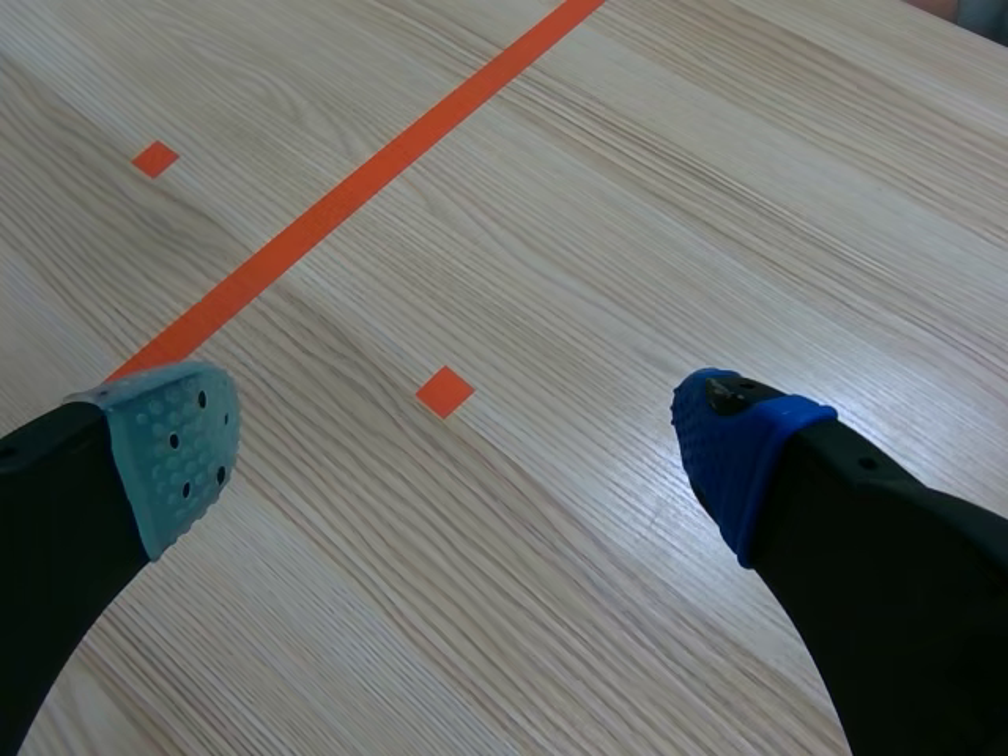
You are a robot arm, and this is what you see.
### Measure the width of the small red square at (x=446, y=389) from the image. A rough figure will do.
2 cm

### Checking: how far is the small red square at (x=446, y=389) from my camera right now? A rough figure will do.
29 cm

